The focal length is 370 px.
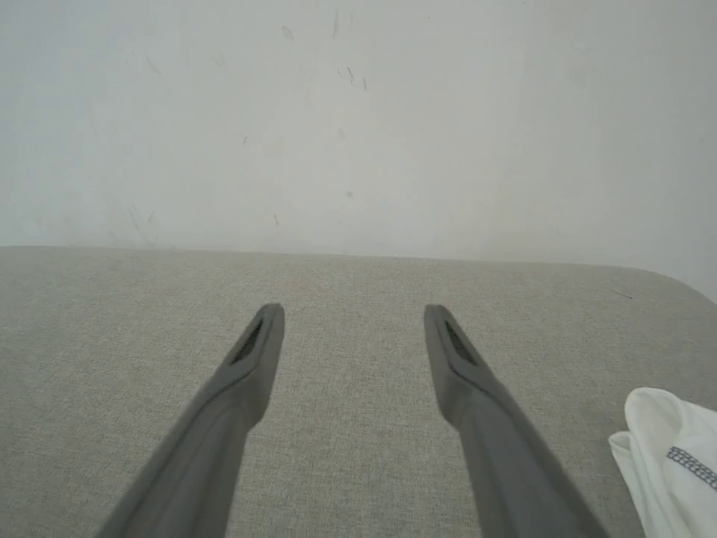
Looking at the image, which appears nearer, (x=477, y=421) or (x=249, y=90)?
(x=477, y=421)

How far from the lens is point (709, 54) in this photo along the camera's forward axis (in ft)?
1.400

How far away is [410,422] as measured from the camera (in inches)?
9.45

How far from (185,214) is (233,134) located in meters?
0.174

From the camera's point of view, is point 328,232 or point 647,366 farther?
point 328,232

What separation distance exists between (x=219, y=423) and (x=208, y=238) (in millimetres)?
629

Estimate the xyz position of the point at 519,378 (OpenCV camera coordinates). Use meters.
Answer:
(0.119, 0.081, 0.272)

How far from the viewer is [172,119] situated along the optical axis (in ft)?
1.818

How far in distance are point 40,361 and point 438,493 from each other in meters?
0.315

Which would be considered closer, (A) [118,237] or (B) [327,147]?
(B) [327,147]

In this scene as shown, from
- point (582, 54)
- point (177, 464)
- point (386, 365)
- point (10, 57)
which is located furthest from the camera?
point (10, 57)

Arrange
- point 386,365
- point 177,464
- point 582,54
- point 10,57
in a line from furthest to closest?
point 10,57
point 582,54
point 386,365
point 177,464

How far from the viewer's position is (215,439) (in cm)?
6.9

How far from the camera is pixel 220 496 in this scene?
66 millimetres

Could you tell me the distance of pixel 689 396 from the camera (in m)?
0.261

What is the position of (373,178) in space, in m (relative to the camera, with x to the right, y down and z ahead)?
(0.022, -0.137, 0.559)

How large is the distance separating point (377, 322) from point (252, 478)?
159mm

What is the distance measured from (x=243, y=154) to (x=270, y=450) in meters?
0.464

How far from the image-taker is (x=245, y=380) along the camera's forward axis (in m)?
0.081

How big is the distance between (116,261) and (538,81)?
57.1cm

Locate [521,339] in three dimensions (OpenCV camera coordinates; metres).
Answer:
(0.138, 0.060, 0.311)

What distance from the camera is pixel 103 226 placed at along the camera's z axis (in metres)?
0.667

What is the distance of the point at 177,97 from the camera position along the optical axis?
53.7cm
